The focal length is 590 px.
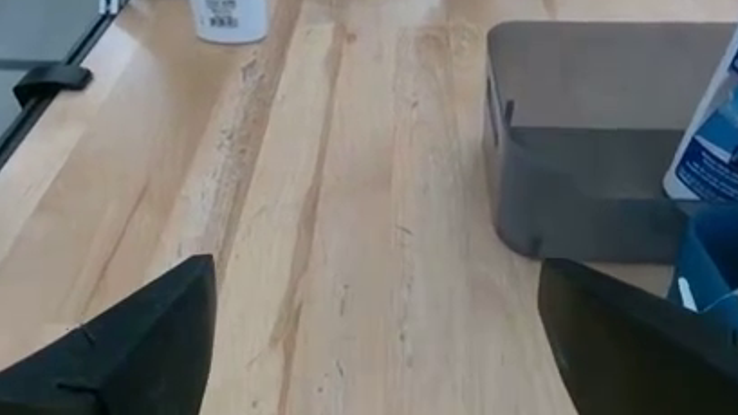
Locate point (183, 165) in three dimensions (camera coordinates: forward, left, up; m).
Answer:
(0.402, 0.130, 0.030)

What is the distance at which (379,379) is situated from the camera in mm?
292

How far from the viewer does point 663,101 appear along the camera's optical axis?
1.351 feet

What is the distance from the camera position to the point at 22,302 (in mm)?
320

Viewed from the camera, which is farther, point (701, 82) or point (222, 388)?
point (701, 82)

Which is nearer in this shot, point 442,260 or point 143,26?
point 442,260

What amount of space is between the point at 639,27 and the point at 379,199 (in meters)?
0.196

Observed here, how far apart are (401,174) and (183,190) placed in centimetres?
14.6

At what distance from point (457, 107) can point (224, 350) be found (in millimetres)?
253

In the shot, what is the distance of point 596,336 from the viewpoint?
92 mm

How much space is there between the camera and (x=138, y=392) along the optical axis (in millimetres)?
69

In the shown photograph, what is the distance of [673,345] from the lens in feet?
0.250

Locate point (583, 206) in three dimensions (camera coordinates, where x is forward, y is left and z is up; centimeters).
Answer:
(30.7, -10.9, 0.1)

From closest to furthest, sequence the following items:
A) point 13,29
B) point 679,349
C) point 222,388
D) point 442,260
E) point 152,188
point 679,349 → point 222,388 → point 442,260 → point 152,188 → point 13,29

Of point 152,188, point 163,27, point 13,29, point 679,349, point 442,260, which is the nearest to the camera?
point 679,349

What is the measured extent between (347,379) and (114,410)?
23.8 centimetres

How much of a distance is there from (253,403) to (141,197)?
6.67 inches

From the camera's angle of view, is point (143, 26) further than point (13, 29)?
No

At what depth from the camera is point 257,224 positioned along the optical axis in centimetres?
36.4

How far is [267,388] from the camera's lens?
0.944 ft

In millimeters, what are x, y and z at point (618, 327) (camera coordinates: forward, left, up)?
(87, -35, -17)

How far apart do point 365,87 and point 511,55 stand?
125 mm

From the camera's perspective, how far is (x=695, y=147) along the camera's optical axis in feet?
1.111
